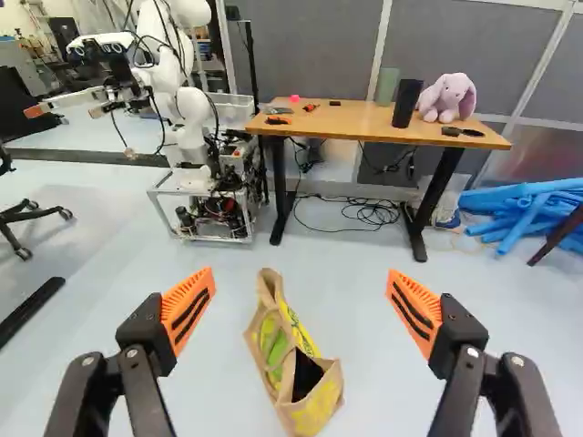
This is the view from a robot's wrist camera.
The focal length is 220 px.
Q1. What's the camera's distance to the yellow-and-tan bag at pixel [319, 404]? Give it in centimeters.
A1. roughly 59.8 cm

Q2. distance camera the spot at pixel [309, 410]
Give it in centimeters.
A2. roughly 57.2 cm

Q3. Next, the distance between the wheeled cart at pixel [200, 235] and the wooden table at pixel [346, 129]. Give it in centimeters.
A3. roughly 102.3 cm

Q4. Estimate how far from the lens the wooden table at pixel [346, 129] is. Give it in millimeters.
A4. roughly 884 mm

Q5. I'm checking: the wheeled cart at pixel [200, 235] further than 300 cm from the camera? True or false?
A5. false

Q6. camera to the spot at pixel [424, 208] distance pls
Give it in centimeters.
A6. roughly 123.6 cm

